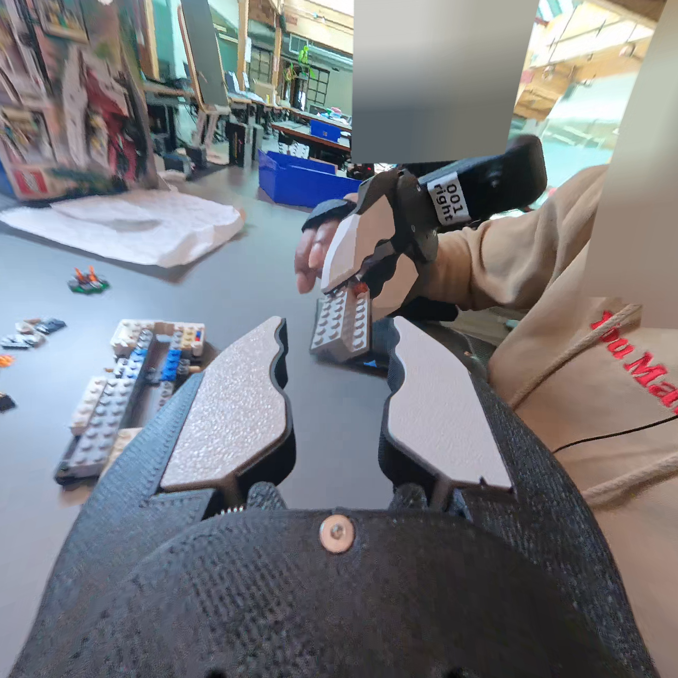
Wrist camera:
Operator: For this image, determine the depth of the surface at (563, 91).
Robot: 4837 mm.
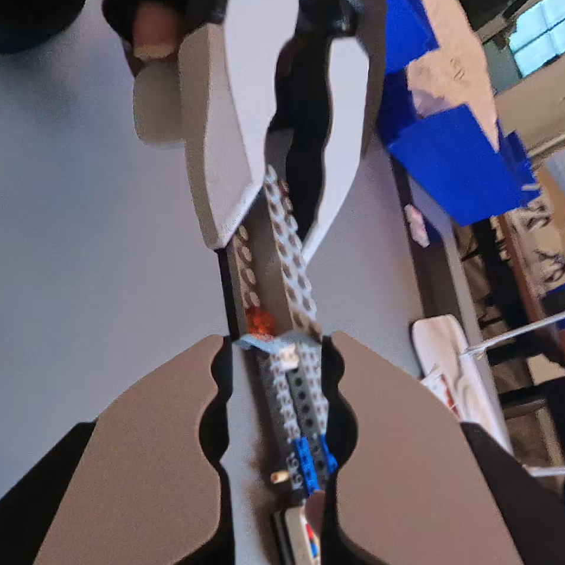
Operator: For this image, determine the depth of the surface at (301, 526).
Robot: 204 mm.
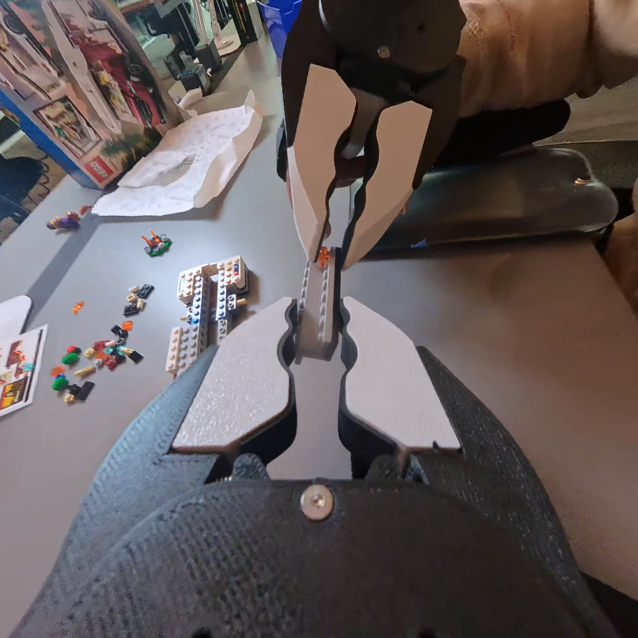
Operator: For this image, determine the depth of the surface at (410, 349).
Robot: 94 mm.
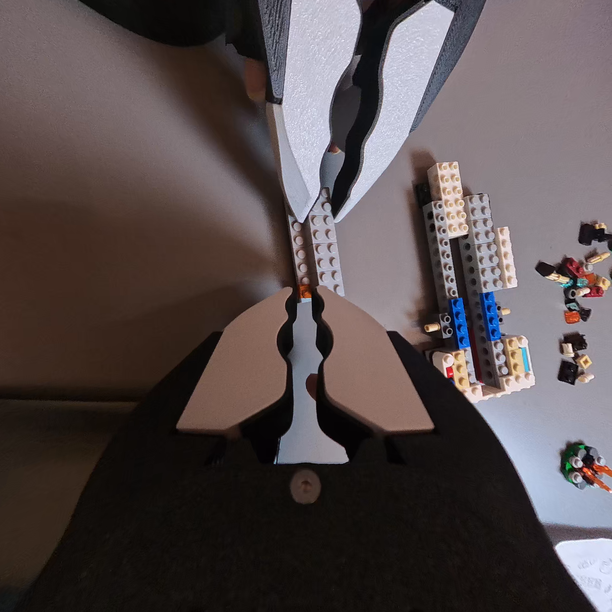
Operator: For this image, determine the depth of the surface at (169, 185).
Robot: 147 mm.
